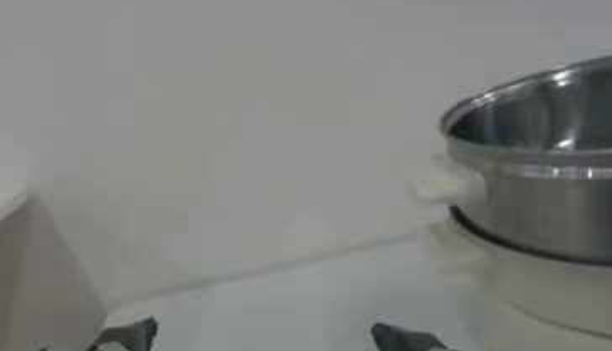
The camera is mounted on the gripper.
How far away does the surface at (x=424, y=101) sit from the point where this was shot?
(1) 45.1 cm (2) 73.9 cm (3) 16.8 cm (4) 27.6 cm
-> (2) 73.9 cm
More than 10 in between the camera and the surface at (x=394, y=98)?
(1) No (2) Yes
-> (2) Yes
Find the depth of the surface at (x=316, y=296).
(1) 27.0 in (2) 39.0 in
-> (1) 27.0 in
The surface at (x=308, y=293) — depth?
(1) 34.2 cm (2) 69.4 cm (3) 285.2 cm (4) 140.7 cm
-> (2) 69.4 cm
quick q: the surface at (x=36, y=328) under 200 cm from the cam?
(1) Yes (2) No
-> (1) Yes
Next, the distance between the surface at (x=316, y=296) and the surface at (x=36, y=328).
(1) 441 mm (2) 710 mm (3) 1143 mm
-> (1) 441 mm
